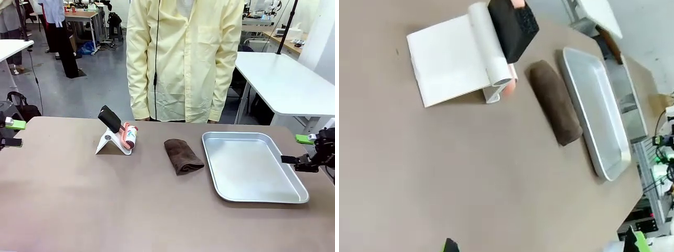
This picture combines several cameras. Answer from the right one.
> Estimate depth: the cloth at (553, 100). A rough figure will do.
About 590mm
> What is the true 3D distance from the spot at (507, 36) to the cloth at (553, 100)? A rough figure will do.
About 277mm
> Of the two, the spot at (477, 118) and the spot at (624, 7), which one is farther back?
The spot at (624, 7)
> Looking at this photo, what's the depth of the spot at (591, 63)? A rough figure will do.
About 928mm
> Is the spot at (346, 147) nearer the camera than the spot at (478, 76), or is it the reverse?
The spot at (346, 147)
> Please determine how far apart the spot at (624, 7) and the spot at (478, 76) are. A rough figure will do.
About 4271mm
